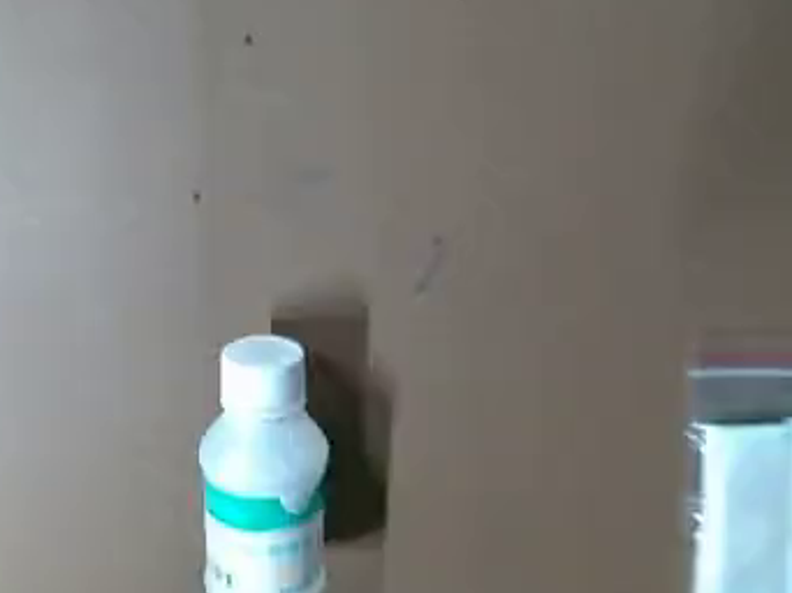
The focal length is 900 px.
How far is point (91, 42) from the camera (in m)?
0.30
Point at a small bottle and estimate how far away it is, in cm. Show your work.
Location: (267, 450)
Opposite edges: (204, 479), (320, 479)
Span in pixels = 320 − 204 = 116 px
True span ≈ 4.0 cm
Depth = focal length × true span / span in pixels = 900 × 4.0 / 116 = 31.0 cm
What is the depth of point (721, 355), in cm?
31.7
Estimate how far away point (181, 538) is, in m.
0.37
